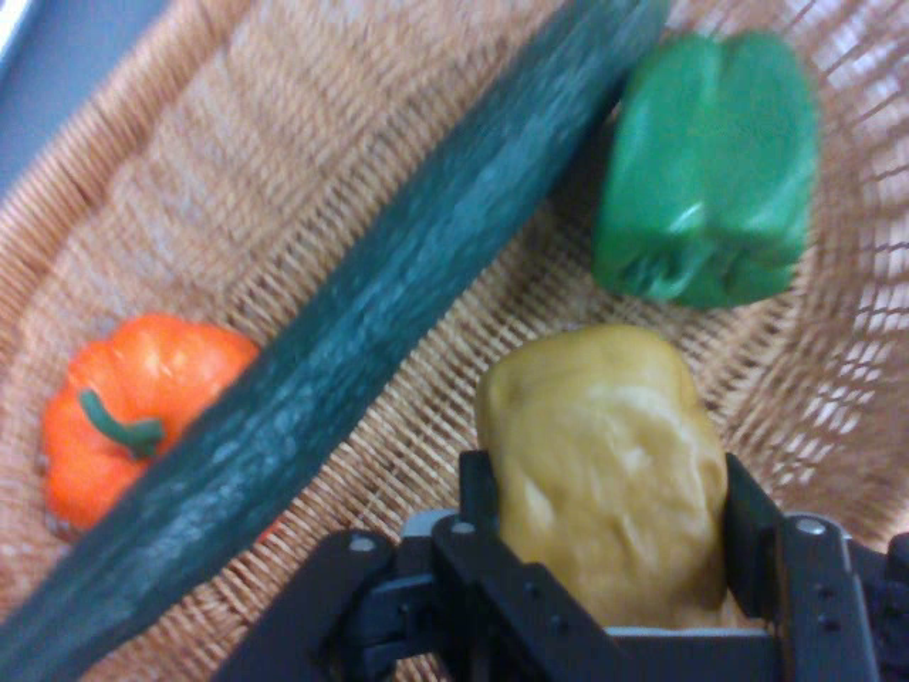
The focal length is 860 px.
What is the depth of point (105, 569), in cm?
20.6
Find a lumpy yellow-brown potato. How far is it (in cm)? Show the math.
Pixel: (598, 434)
Opposite edges: (500, 510), (723, 460)
Size in the image = √((723 - 500)² + (510 - 460)²) = 229 px
Physical size ≈ 4.2 cm
Depth = focal length · physical size / size in the image = 860 · 4.2 / 229 = 15.8 cm
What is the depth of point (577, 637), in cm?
9.8
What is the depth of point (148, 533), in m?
0.210
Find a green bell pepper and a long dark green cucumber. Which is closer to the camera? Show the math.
Green bell pepper: pixel (702, 223), depth ≈ 25.0 cm
Long dark green cucumber: pixel (263, 441), depth ≈ 22.3 cm
Compare the depths: 22.3 < 25.0
Answer: long dark green cucumber
